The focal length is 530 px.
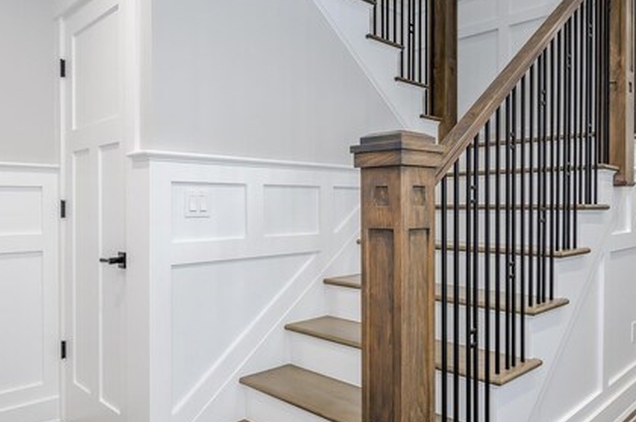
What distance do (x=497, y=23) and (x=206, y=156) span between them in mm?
2594

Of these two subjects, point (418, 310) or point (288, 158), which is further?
point (288, 158)

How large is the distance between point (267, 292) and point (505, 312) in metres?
1.08

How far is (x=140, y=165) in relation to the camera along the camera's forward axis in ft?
7.03

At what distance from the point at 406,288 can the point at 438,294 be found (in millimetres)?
897

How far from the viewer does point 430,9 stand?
357 cm

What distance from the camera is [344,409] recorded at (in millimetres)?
1958

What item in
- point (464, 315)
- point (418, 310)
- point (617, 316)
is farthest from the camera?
point (617, 316)

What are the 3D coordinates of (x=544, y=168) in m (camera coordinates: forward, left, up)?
(2.06, -0.92, 0.17)

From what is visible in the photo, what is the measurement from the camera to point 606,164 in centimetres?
265

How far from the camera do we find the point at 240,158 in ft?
7.65

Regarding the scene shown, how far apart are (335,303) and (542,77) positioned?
4.66 feet

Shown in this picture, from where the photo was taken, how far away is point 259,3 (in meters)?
2.42

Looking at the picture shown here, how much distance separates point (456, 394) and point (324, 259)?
123cm

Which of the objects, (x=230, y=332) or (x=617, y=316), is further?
(x=617, y=316)

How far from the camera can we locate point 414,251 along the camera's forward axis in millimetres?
1353

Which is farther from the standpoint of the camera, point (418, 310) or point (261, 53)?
point (261, 53)

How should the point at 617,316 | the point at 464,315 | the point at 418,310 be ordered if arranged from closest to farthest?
1. the point at 418,310
2. the point at 464,315
3. the point at 617,316

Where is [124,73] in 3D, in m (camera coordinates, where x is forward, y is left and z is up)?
(2.26, 0.79, 0.57)

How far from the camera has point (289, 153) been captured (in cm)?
255

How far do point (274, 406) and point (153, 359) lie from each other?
52 cm

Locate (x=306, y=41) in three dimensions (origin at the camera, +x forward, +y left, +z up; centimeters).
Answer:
(261, 5, 83)

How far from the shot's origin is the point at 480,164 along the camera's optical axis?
357 cm
